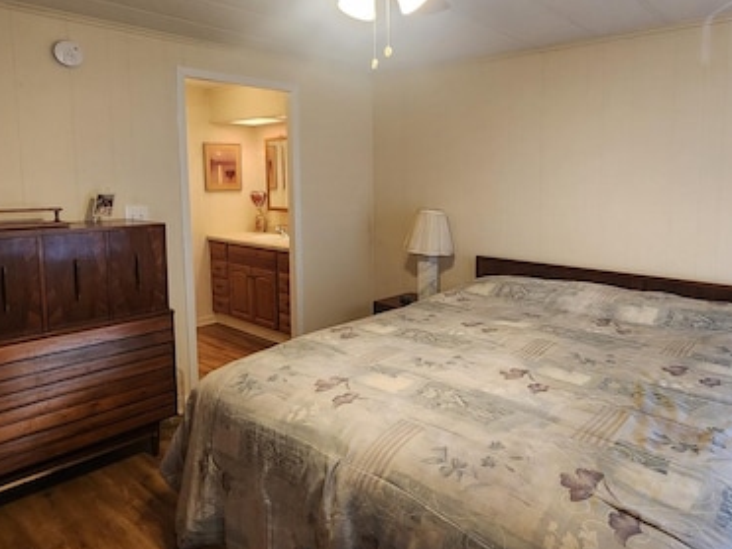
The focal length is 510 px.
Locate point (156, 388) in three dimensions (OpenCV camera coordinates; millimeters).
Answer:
(-1097, 600, 3066)

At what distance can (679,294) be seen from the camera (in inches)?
107

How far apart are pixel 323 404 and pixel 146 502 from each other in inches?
55.0

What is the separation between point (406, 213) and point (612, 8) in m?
2.30

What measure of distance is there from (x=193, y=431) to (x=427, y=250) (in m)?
2.10

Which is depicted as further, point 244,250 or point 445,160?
point 244,250

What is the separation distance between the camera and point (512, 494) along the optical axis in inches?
48.3

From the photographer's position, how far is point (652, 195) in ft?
9.19

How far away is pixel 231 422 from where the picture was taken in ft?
6.36

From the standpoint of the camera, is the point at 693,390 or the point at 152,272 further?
the point at 152,272

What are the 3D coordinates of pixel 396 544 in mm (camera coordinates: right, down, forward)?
(92, 672, 1357)

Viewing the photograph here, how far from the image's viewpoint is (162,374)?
3.08 meters

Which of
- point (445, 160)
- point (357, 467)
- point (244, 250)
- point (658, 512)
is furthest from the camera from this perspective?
point (244, 250)

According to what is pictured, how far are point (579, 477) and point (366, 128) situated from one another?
12.1 ft

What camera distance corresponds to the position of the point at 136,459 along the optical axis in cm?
312

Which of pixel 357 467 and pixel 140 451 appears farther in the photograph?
pixel 140 451

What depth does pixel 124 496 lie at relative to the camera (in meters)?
2.75

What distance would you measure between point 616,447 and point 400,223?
3171 mm

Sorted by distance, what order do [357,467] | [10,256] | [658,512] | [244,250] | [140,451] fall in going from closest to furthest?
[658,512]
[357,467]
[10,256]
[140,451]
[244,250]

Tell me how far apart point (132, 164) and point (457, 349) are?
90.1 inches

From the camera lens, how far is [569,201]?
318cm

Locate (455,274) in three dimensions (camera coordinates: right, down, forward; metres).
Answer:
(0.73, -0.01, 4.00)

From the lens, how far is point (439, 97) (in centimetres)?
385
